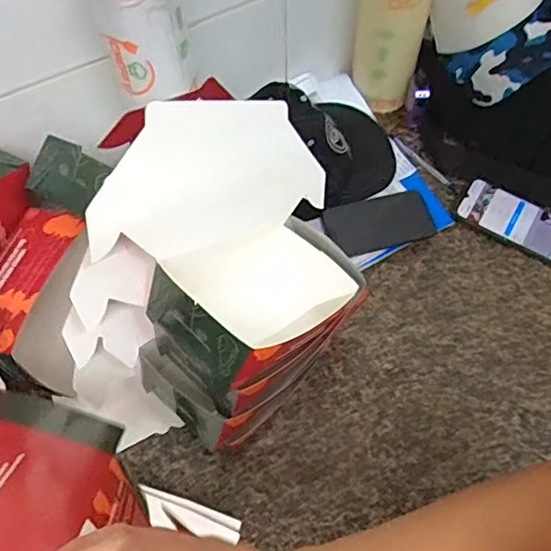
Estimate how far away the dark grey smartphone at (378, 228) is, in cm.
74.6
